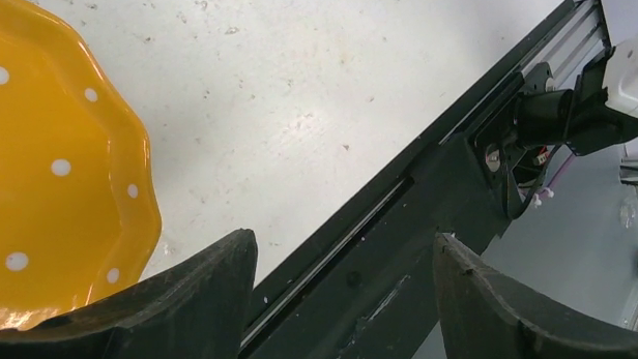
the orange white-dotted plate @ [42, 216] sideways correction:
left by 14 cm
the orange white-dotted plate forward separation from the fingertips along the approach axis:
3 cm
